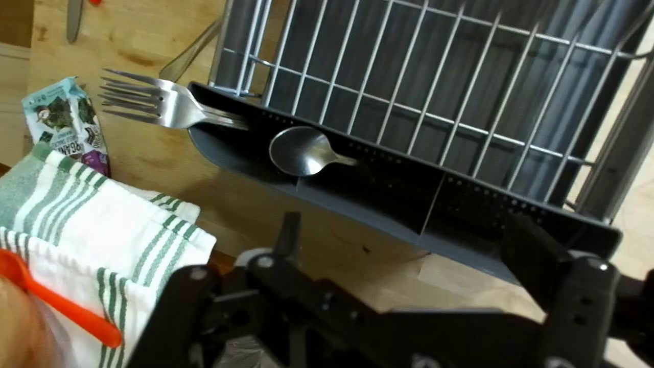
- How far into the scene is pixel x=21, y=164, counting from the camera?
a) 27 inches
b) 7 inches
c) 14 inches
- c)
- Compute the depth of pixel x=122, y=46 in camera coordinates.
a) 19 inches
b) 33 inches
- a)
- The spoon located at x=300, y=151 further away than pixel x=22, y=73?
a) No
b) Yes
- a)
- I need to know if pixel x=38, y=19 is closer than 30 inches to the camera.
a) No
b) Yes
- b)
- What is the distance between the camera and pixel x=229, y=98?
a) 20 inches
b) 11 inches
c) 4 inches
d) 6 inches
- b)
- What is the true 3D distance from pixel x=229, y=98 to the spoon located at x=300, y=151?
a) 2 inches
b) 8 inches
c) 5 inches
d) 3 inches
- d)
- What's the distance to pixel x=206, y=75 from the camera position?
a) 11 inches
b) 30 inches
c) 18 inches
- c)
